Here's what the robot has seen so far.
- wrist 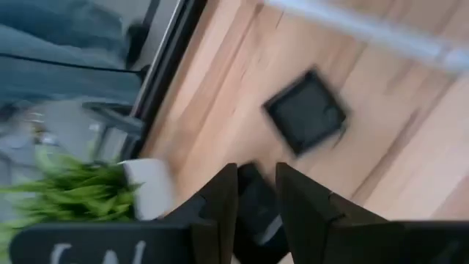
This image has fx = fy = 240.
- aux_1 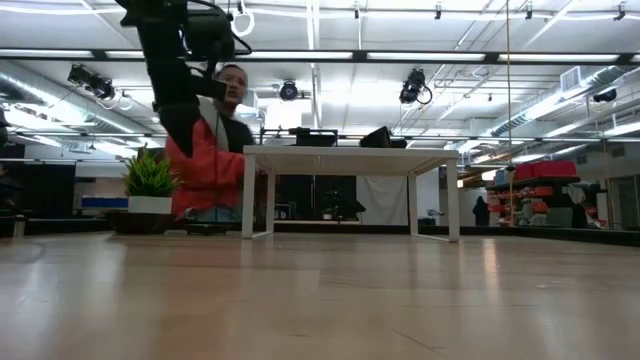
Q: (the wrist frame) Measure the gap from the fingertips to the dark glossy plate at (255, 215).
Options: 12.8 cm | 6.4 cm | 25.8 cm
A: 12.8 cm
